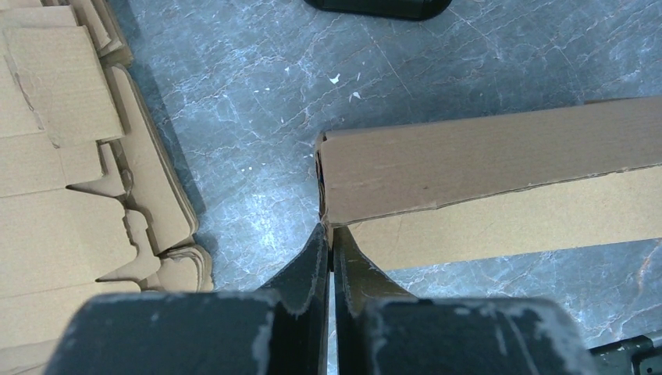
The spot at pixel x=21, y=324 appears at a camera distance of 12 inches.
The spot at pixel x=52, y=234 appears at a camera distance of 12 inches.
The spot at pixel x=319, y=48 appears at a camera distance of 12 inches.
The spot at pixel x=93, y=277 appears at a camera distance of 12 inches.
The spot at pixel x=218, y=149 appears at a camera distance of 13 inches.
